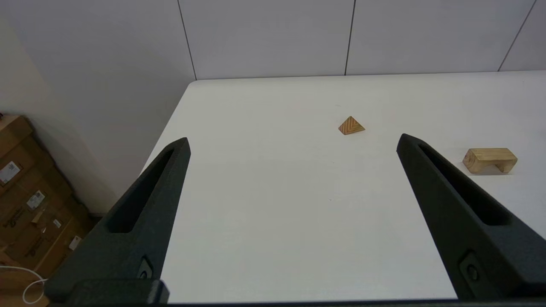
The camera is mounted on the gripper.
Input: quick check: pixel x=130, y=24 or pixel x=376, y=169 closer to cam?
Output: pixel x=376, y=169
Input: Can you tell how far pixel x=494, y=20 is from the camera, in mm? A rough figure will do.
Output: 640 millimetres
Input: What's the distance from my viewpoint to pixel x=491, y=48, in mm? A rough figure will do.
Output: 681 millimetres
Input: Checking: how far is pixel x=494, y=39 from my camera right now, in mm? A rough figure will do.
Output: 668 millimetres
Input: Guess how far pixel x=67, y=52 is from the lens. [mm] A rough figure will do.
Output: 696 millimetres
